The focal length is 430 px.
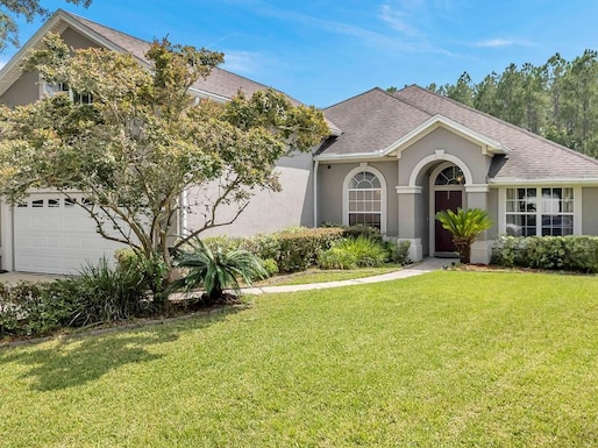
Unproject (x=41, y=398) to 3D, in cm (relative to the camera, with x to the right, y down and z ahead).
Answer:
(-315, 213, 549)

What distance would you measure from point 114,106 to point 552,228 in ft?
47.9

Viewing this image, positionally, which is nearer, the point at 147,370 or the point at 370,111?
the point at 147,370

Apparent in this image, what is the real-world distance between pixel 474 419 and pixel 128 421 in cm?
368

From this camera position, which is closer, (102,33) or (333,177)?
(102,33)

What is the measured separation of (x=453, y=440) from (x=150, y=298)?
734 centimetres

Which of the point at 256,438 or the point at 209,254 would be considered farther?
the point at 209,254

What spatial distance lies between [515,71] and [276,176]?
3424 cm

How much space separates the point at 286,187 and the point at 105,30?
8416 mm

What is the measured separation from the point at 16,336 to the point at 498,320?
8890mm

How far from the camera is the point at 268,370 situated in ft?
19.8

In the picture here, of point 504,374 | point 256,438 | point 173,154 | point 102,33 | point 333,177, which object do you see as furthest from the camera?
point 333,177

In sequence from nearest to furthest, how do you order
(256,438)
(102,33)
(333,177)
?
(256,438), (102,33), (333,177)

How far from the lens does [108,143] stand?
8180mm

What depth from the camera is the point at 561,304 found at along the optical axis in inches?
363

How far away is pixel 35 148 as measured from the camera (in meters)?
7.61

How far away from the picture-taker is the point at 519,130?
59.6ft

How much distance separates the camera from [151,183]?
361 inches

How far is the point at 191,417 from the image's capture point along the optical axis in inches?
191

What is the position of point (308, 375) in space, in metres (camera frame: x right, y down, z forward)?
(0.14, 2.00, 5.81)

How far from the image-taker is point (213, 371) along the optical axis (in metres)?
6.10

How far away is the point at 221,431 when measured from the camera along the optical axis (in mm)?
4532

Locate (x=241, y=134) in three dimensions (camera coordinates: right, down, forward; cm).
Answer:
(-119, -187, 899)
